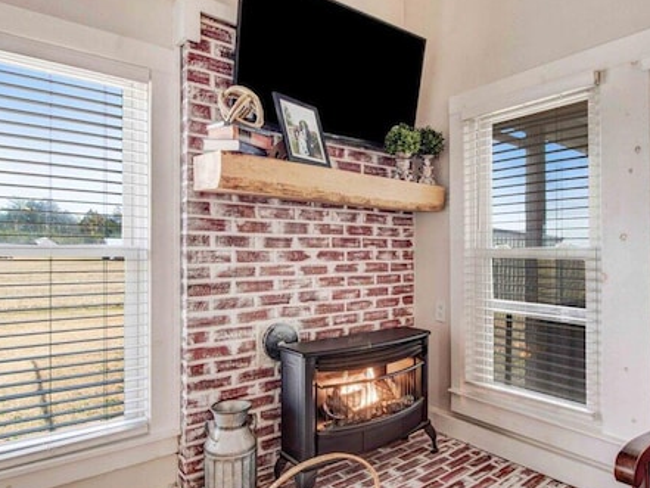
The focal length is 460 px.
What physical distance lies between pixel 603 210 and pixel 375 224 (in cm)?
125

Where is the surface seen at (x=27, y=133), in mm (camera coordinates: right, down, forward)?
(-1172, -435, 1943)

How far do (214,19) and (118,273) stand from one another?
1260mm

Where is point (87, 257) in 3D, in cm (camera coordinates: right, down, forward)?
(-100, 6, 206)

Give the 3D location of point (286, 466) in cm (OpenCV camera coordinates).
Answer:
(-18, 106, 219)

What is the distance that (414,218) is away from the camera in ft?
9.84

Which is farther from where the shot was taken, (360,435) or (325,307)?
(325,307)

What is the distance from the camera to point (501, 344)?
249 cm

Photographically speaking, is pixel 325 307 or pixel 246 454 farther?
pixel 325 307

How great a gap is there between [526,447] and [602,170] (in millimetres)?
1429

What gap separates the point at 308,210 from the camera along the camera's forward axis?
2532 mm

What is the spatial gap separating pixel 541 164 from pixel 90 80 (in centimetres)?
215

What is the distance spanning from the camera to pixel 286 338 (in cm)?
238

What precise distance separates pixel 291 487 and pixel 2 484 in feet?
3.75

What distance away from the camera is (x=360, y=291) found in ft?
8.98

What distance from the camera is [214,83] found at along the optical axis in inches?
88.9

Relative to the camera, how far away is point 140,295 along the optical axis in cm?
216

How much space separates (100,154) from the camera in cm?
210

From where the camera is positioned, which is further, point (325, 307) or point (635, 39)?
point (325, 307)

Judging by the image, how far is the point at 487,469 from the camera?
7.47ft

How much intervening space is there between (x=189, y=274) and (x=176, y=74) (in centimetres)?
94
